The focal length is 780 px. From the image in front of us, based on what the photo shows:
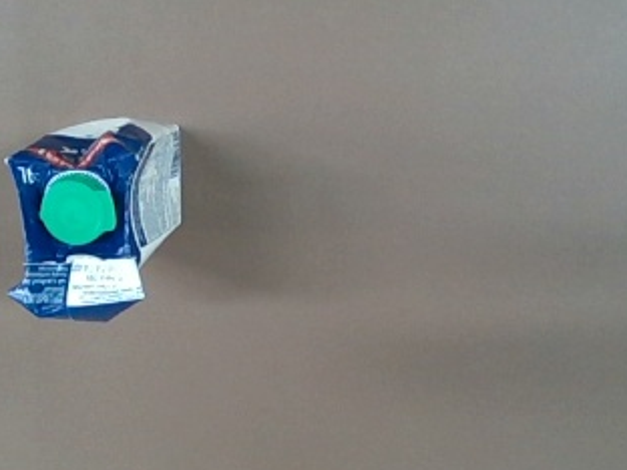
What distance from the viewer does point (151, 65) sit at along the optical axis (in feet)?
1.697

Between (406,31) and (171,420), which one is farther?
(171,420)

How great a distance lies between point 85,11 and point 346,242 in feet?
0.780

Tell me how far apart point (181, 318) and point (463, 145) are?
23.3 cm

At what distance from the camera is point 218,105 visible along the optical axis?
20.73 inches

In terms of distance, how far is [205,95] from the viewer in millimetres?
524

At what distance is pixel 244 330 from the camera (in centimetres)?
56.2

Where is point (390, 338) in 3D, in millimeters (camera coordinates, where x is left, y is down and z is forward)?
(-55, 75, 572)

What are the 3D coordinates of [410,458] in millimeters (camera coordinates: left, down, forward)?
(-73, 169, 594)

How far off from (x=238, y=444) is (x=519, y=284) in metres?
0.238

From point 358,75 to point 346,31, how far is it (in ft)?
0.100

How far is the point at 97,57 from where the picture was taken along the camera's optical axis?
513 millimetres

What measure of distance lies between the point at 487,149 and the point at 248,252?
18.1 cm

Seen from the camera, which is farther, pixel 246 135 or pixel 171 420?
pixel 171 420

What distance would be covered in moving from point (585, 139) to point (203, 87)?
26.6 centimetres

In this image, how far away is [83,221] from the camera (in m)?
0.343

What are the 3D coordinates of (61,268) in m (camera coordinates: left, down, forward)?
(0.116, 0.015, 0.350)

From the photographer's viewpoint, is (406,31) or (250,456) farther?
(250,456)

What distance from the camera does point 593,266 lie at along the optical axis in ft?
1.879

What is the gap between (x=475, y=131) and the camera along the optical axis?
54.5cm

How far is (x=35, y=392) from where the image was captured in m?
0.559
